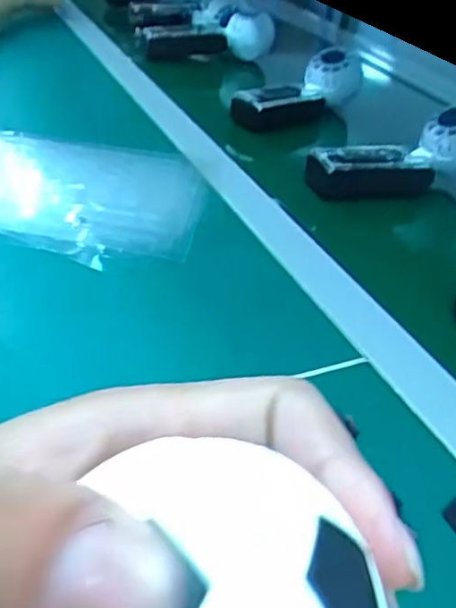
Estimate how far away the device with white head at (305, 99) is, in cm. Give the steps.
Edge pixels: (236, 124), (361, 63)
True span ≈ 15.7 cm
Span in pixels = √((361 - 236)² + (124 - 63)²) = 139 px
Focal length ≈ 600 px
Distance = focal length × true span / span in pixels = 600 × 15.7 / 139 = 67.8 cm
